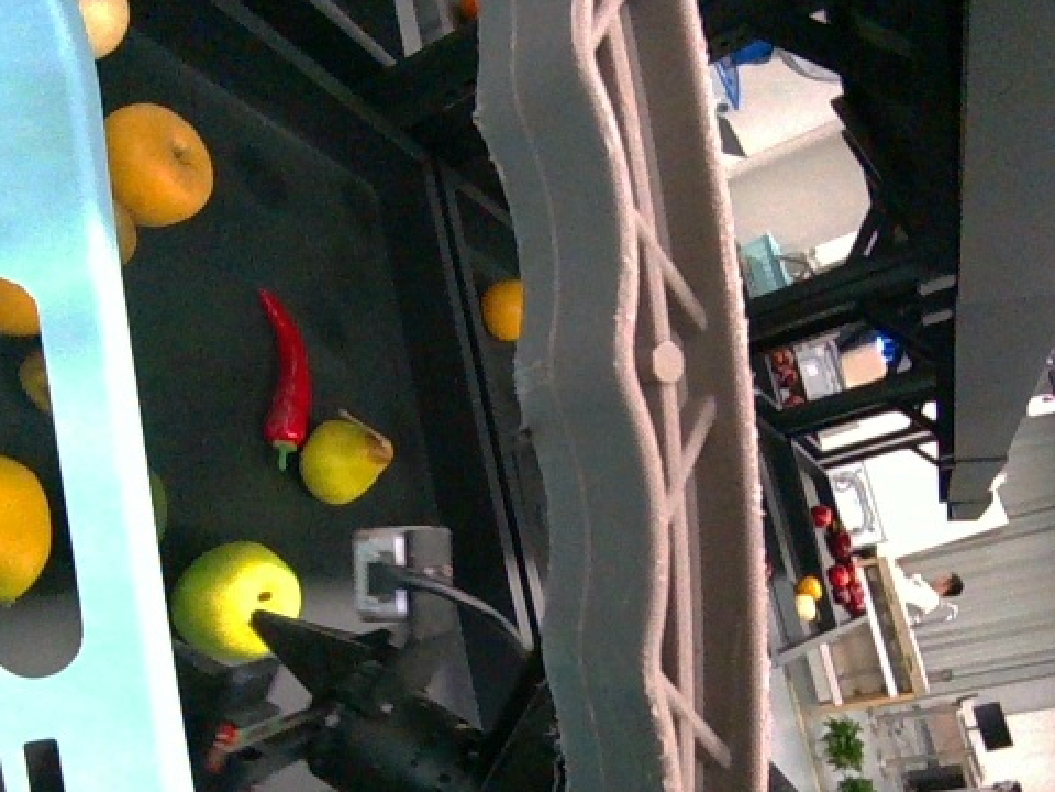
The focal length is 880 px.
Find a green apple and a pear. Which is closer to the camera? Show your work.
Green apple: at (238, 581), depth ≈ 55.6 cm
Pear: at (346, 456), depth ≈ 71.6 cm
Comparison: 55.6 < 71.6
Answer: green apple
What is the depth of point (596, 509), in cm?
6.7
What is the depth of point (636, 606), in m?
0.065
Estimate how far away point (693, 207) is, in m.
0.072
